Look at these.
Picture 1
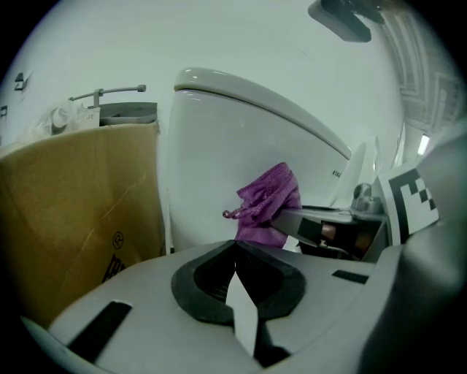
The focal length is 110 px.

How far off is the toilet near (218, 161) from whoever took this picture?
130 millimeters
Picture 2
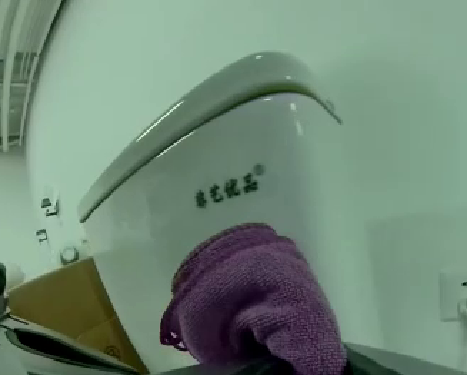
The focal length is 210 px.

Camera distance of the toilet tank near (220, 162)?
125 millimeters
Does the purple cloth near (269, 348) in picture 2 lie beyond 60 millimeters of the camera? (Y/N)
Y
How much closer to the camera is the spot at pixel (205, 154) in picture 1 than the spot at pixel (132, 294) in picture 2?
116 millimeters
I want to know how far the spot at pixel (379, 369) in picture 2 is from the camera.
47 millimeters
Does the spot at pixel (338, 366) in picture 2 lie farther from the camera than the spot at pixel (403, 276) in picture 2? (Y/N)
N
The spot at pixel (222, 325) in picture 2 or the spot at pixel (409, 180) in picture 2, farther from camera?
The spot at pixel (409, 180) in picture 2
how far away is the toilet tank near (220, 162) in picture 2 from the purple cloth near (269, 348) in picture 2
97 millimeters
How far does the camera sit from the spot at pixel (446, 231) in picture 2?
182 millimeters
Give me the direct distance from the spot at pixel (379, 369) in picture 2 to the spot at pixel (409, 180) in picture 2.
253 millimeters
